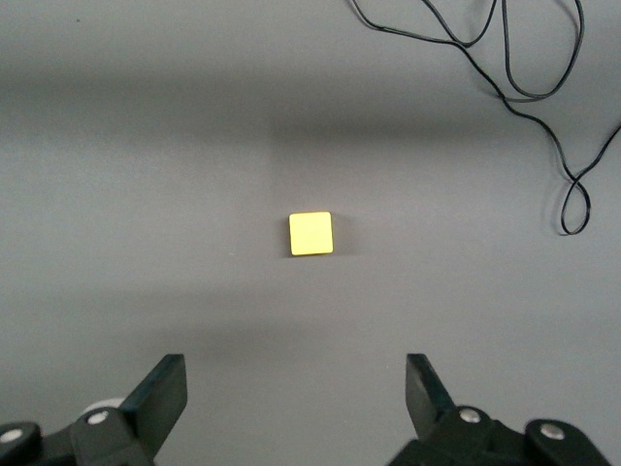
> Tell me the distance between the camera and the spot at (280, 52).
By my estimate, the spot at (280, 52) is 495 millimeters from the camera.
> Looking at this photo, is the spot at (585, 444) or the spot at (597, 32) farther from where the picture was taken?
Of the spot at (585, 444) and the spot at (597, 32), the one sitting further away is the spot at (597, 32).
> Let me know whether the spot at (90, 368) is farther from the camera than 800 millimeters. True or false?
false
> For this image, determine the depth of the spot at (196, 92).
The spot at (196, 92) sits 499 millimeters from the camera.
> Tell me the distance from the viewpoint to the spot at (476, 33).
The spot at (476, 33) is at a depth of 490 millimeters.
> I want to know how far the spot at (533, 304) is from the camera.
The camera sees the spot at (533, 304) at a depth of 516 millimeters.
